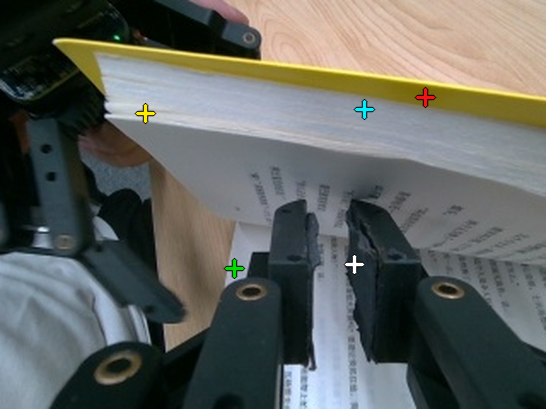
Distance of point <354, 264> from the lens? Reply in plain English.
Roughly 0.093 m.

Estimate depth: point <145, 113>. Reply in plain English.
0.089 m or so.

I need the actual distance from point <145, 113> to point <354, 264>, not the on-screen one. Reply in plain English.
Best guess: 0.063 m.

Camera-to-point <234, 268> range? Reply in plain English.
Around 0.197 m.

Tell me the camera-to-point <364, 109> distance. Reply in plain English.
0.083 m.

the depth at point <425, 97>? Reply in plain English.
I'd estimate 0.079 m.

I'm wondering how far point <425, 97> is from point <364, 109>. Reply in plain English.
Somewhere around 0.013 m.

